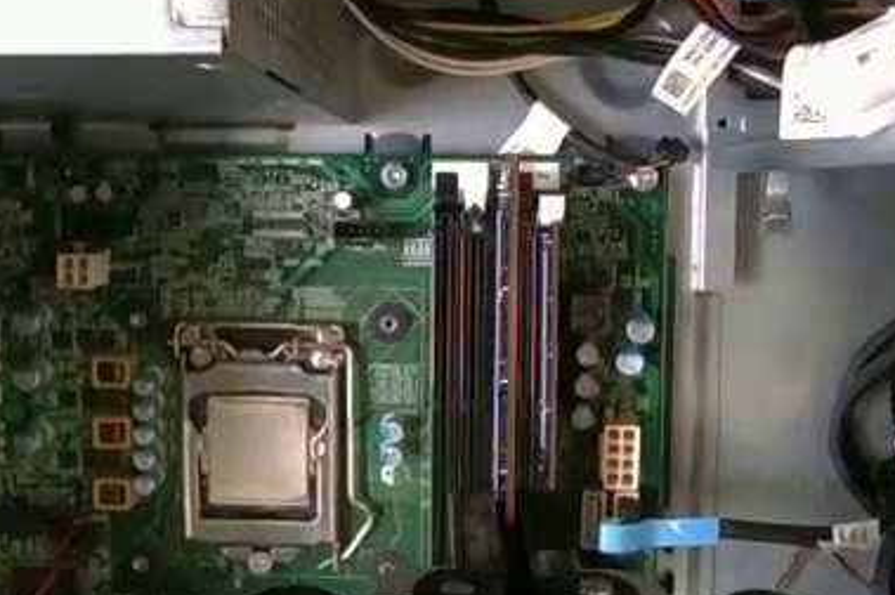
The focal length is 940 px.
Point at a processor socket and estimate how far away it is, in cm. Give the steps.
Location: (268, 393)
Edge pixels: (264, 324), (264, 546)
Size in pixels = 546 - 324 = 222 px
Real size: about 6.6 cm
Depth = focal length * real size / size in pixels = 940 * 6.6 / 222 = 27.9 cm
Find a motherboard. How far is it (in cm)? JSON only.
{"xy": [192, 383], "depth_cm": 27.4}
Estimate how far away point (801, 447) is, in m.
0.291
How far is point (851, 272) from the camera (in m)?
0.288
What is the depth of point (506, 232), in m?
0.271
